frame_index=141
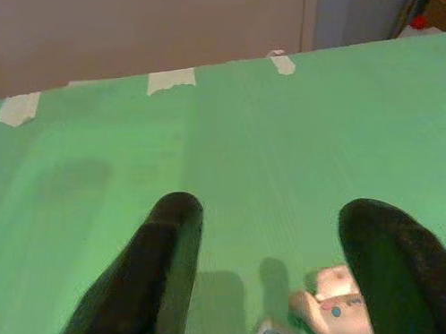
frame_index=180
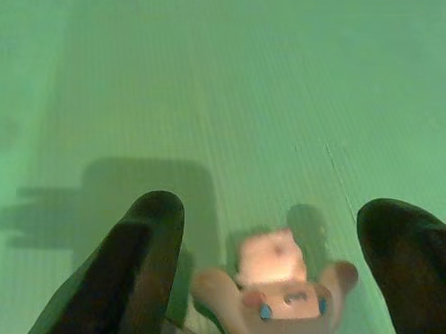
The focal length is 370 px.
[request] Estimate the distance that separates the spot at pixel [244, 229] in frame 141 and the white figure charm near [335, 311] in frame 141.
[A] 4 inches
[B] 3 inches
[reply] B
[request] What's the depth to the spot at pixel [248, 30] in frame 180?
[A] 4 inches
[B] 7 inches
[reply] B
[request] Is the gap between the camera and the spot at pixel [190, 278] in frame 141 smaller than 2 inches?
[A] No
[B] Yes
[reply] A
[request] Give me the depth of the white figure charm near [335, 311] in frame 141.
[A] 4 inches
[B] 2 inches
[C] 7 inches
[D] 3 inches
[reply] C
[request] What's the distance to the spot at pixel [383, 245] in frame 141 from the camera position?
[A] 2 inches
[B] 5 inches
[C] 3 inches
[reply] C
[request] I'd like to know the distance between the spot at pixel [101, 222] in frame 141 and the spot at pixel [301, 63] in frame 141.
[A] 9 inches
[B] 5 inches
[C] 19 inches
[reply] A
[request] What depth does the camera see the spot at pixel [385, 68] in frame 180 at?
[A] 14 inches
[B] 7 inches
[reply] B
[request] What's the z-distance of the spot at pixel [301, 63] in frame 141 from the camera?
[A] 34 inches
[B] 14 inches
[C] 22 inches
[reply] B
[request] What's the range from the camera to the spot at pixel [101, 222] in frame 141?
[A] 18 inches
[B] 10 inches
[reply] B
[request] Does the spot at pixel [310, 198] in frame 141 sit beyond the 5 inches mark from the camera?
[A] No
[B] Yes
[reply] B
